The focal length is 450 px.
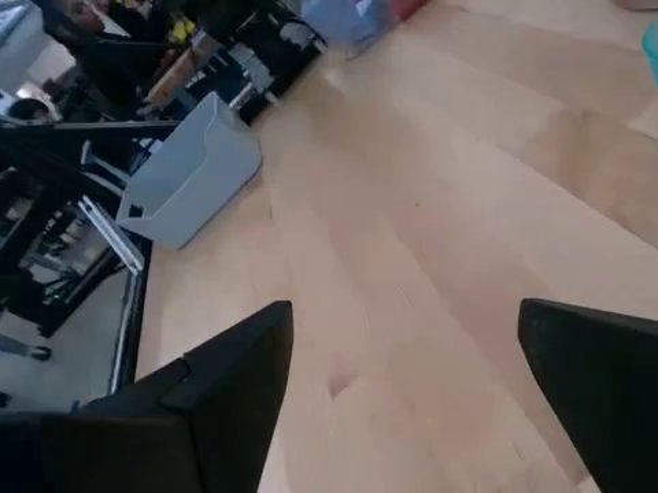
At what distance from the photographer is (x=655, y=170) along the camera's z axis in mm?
207

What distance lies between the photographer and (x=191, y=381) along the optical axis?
0.07 meters

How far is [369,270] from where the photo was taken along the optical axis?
1.058 ft

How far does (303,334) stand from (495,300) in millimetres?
153

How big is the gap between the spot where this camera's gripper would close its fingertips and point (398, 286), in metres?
0.19

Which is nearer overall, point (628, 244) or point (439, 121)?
point (628, 244)

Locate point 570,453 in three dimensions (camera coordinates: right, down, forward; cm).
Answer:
(9.8, 8.4, 17.1)

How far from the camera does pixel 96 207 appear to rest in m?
0.72

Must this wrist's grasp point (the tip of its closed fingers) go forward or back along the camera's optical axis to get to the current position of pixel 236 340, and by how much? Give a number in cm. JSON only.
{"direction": "back", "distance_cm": 2.4}

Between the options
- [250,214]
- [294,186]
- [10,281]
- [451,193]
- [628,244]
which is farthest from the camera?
[10,281]

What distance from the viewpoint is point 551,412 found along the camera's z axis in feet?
0.60

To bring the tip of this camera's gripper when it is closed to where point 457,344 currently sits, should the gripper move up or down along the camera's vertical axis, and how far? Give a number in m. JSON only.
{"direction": "down", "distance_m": 0.035}

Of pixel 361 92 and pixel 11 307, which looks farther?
pixel 11 307

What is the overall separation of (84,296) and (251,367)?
0.85 m

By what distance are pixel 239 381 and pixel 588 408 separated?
0.203 ft

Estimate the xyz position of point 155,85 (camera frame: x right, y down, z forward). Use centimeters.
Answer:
(-70.4, -65.9, 188.5)

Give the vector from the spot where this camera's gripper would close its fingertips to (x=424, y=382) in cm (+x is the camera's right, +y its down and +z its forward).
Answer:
(3.1, 5.6, 13.1)

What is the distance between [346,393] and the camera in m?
0.28

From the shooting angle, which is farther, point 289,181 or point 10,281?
point 10,281

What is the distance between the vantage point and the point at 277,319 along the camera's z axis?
0.315ft

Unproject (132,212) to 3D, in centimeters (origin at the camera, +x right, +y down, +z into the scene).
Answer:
(-26.1, -4.5, 61.9)

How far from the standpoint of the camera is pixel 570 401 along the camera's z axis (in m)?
0.08

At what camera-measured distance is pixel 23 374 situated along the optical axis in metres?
3.87

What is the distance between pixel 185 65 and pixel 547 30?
1.80 metres

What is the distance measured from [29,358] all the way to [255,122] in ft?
13.96

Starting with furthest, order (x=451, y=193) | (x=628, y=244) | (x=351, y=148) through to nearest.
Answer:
(x=351, y=148) > (x=451, y=193) > (x=628, y=244)

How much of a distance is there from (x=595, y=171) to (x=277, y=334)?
217mm
